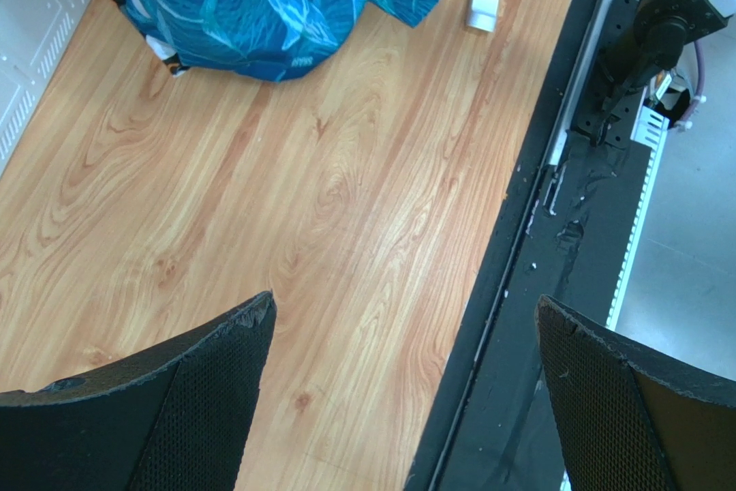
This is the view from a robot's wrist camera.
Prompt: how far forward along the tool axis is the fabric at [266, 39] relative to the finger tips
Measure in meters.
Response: 0.304 m or so.

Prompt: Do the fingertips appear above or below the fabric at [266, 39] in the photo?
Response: In the photo, the fingertips are below the fabric at [266, 39].

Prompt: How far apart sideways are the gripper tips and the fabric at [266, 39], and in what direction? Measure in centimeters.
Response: Around 12.5 cm left.

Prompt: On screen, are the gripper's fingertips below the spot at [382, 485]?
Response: No.

